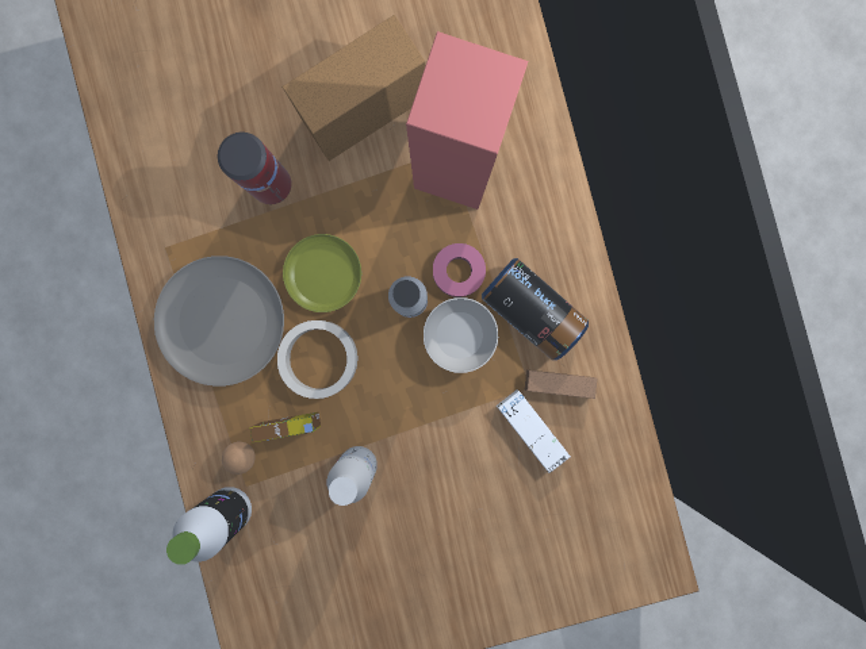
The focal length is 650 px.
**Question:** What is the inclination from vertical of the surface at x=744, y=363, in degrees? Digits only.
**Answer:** 0

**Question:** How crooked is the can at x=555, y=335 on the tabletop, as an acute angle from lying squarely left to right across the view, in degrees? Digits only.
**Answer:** 41

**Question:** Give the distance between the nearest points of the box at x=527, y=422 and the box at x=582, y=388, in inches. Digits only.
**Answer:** 0.3

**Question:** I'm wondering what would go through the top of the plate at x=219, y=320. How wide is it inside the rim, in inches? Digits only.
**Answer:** 6.3

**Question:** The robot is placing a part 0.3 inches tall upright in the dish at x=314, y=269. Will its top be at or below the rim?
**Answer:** yes

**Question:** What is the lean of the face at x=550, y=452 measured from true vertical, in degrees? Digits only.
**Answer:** 90

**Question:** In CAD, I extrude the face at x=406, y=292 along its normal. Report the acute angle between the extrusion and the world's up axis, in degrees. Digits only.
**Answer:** 0

